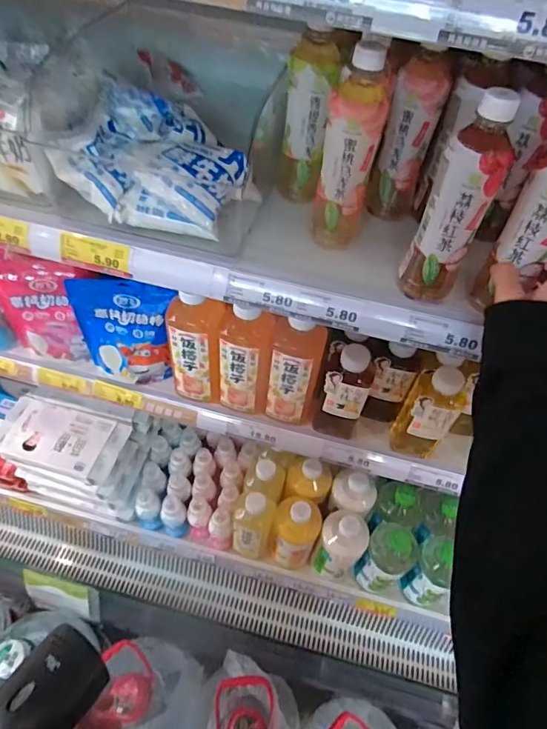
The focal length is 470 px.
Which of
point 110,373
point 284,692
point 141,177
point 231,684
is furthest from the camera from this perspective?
point 284,692

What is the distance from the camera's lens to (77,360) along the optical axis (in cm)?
84.0

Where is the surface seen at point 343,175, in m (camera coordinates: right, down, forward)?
(0.076, -0.205, 0.512)

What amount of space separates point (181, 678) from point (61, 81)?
1.083 metres

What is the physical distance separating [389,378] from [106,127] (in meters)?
0.519

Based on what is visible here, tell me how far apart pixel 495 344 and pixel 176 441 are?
81.0cm

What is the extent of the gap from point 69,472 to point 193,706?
21.75 inches

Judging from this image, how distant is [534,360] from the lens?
17.64 inches

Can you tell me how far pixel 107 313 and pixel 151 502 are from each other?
1.492 feet

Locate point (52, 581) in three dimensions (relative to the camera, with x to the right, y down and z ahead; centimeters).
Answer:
(-46.5, 45.9, 99.6)

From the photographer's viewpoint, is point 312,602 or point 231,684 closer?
point 231,684

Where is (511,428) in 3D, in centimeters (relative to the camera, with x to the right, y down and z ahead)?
(21.9, 5.9, 43.4)

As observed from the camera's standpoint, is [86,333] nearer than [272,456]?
Yes

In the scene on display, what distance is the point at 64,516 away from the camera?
1110 mm

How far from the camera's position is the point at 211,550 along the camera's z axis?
3.495 feet

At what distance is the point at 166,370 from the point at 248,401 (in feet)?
0.530

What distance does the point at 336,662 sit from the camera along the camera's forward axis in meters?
1.080

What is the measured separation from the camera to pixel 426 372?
2.332 feet

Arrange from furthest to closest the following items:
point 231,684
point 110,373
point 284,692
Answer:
1. point 284,692
2. point 231,684
3. point 110,373

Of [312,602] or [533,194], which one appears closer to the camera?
[533,194]

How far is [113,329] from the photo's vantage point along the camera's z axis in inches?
30.42

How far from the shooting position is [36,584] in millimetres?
1002

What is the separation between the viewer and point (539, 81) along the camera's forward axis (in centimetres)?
50.1
